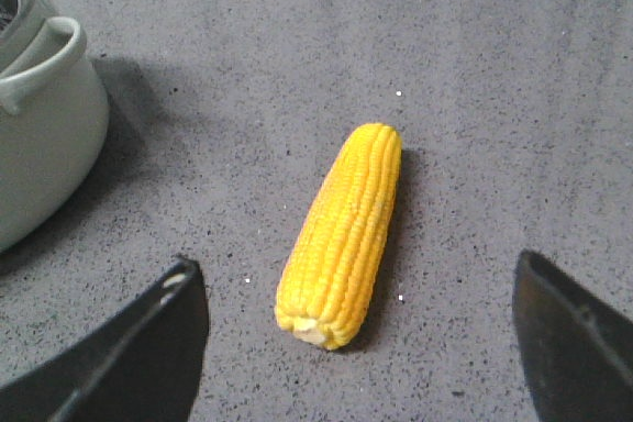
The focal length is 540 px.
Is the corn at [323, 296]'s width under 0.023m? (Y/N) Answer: N
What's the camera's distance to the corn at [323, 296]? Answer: approx. 0.277m
